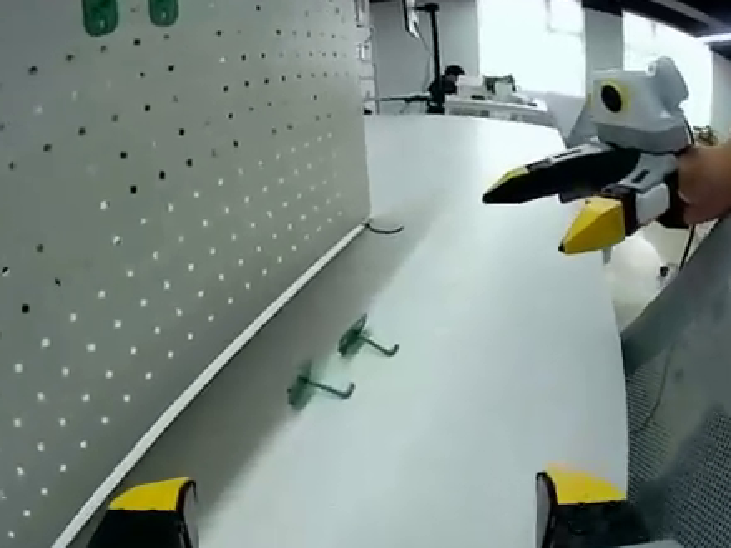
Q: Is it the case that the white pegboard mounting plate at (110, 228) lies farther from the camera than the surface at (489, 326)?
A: No.
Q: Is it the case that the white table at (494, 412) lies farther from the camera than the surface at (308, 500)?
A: Yes.
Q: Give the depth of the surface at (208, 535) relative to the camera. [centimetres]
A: Approximately 16.4 centimetres.
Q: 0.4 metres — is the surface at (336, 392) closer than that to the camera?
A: Yes.
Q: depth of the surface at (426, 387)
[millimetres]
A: Approximately 265 millimetres.
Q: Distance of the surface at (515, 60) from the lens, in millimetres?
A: Approximately 4291 millimetres.
